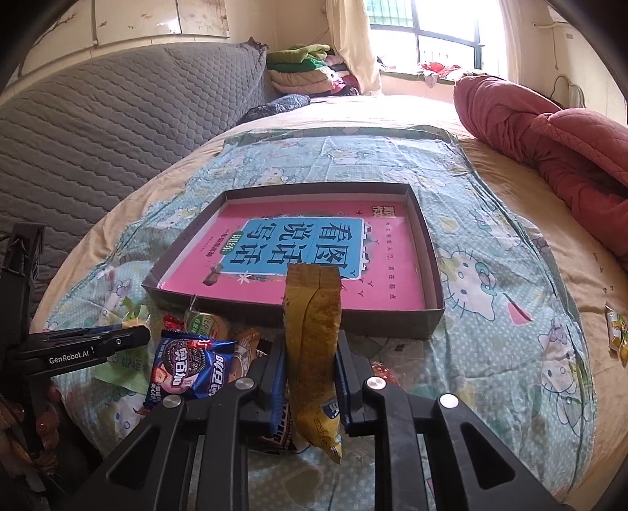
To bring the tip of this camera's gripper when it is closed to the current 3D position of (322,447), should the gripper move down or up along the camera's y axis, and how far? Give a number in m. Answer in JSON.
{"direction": "down", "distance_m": 0.059}

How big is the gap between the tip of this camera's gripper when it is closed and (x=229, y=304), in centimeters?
9.7

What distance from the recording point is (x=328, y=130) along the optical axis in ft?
2.014

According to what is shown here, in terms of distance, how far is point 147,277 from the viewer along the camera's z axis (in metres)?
0.235

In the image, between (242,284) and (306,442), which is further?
(242,284)

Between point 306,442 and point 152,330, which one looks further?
point 152,330

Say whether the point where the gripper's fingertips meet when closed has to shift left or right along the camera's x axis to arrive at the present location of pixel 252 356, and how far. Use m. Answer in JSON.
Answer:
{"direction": "left", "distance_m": 0.046}

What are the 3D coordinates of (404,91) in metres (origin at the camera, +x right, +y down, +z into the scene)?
(1.029, -2.033, 1.945)

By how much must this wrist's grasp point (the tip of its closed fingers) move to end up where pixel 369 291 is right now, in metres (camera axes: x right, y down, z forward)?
(0.053, -0.022, 0.091)

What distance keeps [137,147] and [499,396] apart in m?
0.982

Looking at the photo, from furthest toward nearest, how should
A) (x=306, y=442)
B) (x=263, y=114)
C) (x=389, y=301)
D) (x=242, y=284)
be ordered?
(x=263, y=114) > (x=242, y=284) > (x=389, y=301) > (x=306, y=442)

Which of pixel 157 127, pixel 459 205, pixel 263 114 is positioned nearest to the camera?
pixel 459 205

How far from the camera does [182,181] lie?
52.9 cm

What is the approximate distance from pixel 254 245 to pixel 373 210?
16.7cm

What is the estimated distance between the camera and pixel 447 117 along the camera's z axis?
30.72 inches

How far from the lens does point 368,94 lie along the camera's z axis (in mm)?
1731

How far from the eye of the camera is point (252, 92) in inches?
45.14

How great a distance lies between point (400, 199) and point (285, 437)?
1.076 ft

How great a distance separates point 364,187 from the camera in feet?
1.089

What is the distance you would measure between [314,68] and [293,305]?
6.452 feet

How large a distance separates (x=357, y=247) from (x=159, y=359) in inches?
8.93

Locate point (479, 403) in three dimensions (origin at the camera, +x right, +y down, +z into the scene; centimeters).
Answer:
(12.6, 9.6, 12.9)

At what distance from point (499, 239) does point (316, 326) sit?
12.38 inches

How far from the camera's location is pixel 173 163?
721 mm

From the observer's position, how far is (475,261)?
0.782ft

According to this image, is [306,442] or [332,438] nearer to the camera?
[332,438]

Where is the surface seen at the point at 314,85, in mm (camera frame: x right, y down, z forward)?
(23, -1413, 1394)
